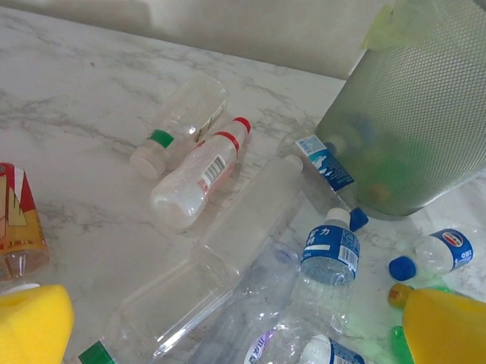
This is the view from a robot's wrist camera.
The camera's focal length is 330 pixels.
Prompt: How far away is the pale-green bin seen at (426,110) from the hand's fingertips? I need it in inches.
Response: Approximately 14.0 in.

